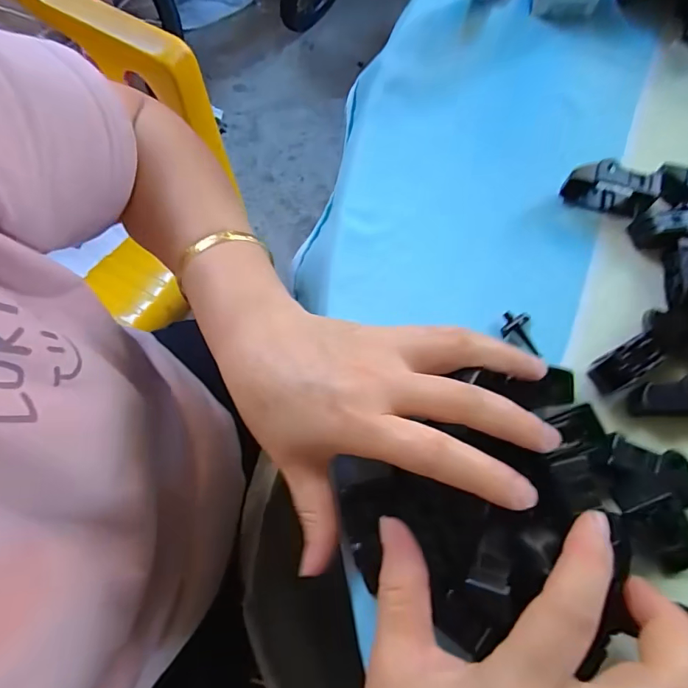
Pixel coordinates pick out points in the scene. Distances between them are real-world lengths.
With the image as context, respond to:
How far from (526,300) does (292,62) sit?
4.887 ft

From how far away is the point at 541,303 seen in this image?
0.265 metres

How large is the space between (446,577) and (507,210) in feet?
0.687

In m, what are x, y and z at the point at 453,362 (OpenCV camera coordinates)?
(0.049, 0.008, 0.201)

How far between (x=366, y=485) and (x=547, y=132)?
0.257 meters

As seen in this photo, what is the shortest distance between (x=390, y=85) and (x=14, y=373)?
0.278 meters

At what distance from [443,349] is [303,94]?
4.768ft

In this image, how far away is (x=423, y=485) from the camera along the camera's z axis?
20.5cm

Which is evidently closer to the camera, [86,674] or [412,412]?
[412,412]

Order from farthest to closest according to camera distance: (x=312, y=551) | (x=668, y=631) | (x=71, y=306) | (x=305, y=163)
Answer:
(x=305, y=163)
(x=71, y=306)
(x=312, y=551)
(x=668, y=631)

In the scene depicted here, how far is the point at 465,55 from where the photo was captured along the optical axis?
31.3cm

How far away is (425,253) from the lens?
270 millimetres

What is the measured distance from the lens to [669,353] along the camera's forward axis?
231 mm

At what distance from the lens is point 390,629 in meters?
0.175

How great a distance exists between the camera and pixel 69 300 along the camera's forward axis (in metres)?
0.237

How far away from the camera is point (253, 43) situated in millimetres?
1439

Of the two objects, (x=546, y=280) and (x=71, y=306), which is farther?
(x=546, y=280)

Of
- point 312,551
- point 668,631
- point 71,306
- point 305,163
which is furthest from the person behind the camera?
point 305,163

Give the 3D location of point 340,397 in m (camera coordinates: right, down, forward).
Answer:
(-0.001, 0.022, 0.190)

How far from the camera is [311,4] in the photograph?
1443 mm

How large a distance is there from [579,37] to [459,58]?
0.097m

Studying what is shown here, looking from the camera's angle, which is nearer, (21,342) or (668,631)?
(668,631)

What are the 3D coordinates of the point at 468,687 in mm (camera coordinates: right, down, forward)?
(43, 118, 155)
